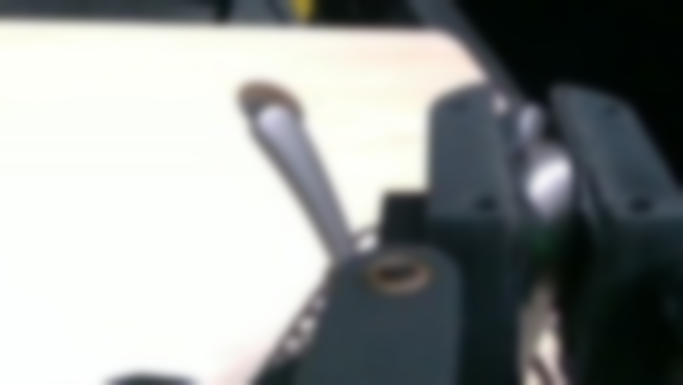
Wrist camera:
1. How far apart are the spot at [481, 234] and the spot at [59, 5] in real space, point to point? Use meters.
1.49
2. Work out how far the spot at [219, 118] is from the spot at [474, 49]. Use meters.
1.21
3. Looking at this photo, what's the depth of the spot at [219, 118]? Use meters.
0.54
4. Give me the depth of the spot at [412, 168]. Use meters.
0.60
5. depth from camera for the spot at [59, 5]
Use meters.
1.44
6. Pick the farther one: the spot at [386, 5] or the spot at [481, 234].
spot at [386, 5]
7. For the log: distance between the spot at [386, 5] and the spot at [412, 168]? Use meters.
1.26
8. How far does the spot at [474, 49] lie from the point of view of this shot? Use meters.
1.66
